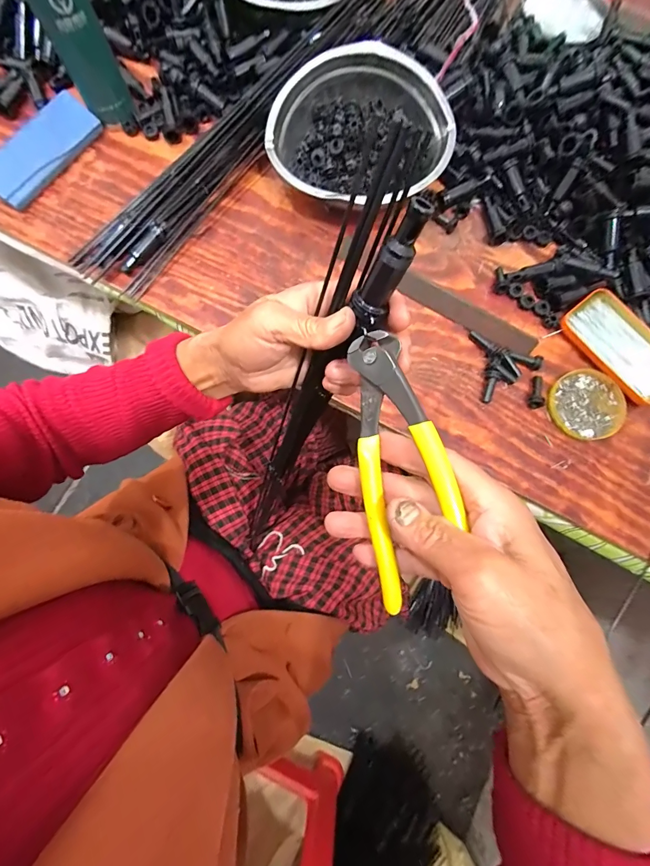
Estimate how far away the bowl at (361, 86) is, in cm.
45.8
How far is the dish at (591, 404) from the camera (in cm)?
43.2
